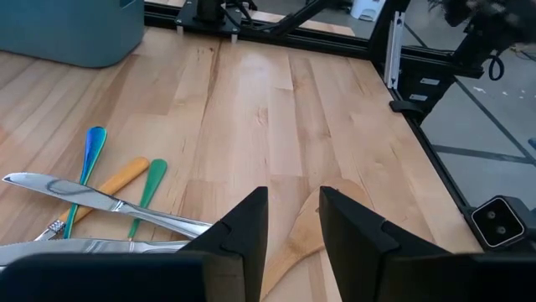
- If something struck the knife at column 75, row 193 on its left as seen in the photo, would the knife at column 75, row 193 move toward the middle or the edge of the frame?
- the middle
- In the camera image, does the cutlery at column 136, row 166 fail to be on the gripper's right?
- yes
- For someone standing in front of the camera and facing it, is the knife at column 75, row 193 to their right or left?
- right
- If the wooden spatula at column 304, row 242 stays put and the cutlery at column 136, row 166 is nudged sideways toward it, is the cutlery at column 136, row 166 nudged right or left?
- right
